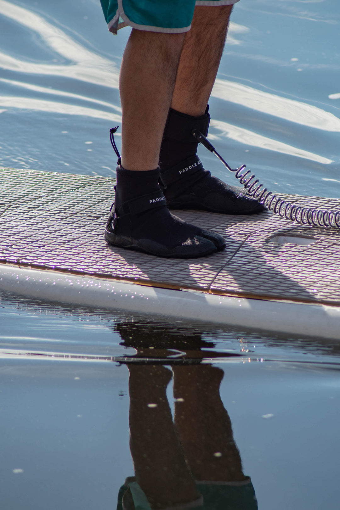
<question>Report the depth value at the coiled surf leash @ (274, 199). Give it in m. Format: JSON</question>
<answer>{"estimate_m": 2.20}</answer>
<question>How far does the camera sit from the boot sole @ (141, 249) in m? Format: JSON</question>
<answer>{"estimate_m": 1.87}</answer>
<question>Depth of the wetsuit boot @ (153, 221) from the viewer in m? Format: JSON</question>
<answer>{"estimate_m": 1.87}</answer>
<question>Tell me: the spot at (62, 390) or the spot at (119, 212), which is nearer the camera? Format: JSON</question>
<answer>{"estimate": "spot at (62, 390)"}</answer>
<question>The black drawstring cord @ (114, 143) is how far from the camera in m? Format: JSON</question>
<answer>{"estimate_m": 2.05}</answer>
<question>For the spot at (192, 46) and the spot at (117, 342), which is farther from the camera? Format: JSON</question>
<answer>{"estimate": "spot at (192, 46)"}</answer>
<question>Checking: how far is the coiled surf leash @ (274, 199) from the spot at (192, 46) in m? Format: JSON</question>
<answer>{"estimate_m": 0.45}</answer>
